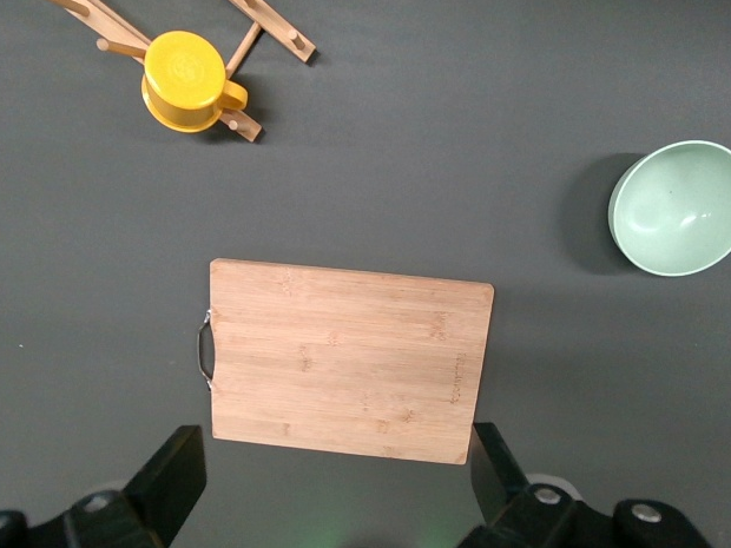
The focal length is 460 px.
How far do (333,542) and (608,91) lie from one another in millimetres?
658

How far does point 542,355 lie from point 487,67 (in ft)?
1.089

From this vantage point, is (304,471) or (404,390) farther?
(304,471)

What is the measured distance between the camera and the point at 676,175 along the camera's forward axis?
0.478 metres

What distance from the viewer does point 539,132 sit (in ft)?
1.602

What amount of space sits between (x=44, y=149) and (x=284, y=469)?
48.9 cm

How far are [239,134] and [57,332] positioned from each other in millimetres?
350

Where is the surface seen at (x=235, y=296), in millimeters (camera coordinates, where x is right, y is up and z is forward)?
(-154, -27, 540)

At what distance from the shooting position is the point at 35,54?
1.644 ft

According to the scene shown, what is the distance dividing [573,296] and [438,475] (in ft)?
0.940

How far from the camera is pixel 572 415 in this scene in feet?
1.840

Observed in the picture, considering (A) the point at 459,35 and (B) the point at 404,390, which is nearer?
(A) the point at 459,35

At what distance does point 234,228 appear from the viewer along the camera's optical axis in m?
0.533

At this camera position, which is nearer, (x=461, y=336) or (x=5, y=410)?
(x=461, y=336)

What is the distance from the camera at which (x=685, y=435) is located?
0.559 m

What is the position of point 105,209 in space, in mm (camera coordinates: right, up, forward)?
(-306, 76, 537)

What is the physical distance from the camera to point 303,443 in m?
0.583

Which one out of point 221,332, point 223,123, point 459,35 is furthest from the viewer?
point 221,332

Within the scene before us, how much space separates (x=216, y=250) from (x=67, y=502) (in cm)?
44.4

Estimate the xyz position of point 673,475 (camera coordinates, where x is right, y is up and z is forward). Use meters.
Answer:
(0.393, -0.257, 0.572)

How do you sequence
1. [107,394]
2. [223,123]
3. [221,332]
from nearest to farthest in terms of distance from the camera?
[223,123] → [221,332] → [107,394]

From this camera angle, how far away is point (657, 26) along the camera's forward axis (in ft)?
1.503

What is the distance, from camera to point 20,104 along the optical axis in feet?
1.689
